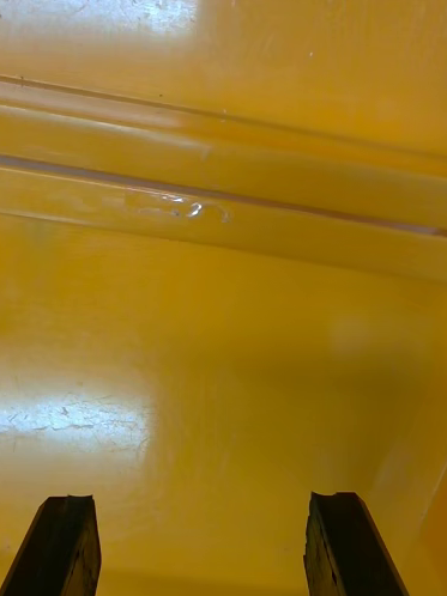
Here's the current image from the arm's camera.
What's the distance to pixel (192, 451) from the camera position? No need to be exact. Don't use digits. Twenty-five centimetres.
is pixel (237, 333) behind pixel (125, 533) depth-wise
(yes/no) No.
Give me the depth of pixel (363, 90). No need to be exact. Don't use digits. Nineteen centimetres.
